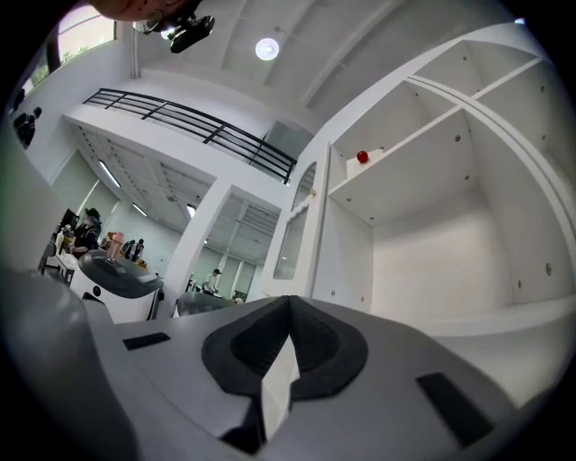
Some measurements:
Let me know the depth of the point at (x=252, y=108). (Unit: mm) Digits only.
2787
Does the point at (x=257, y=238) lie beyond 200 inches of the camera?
No.
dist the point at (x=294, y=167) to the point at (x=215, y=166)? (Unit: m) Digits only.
1.509
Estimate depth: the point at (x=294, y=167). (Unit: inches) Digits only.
101.5
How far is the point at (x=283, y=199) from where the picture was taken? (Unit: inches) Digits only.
79.9
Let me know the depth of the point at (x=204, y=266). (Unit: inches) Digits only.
228.7
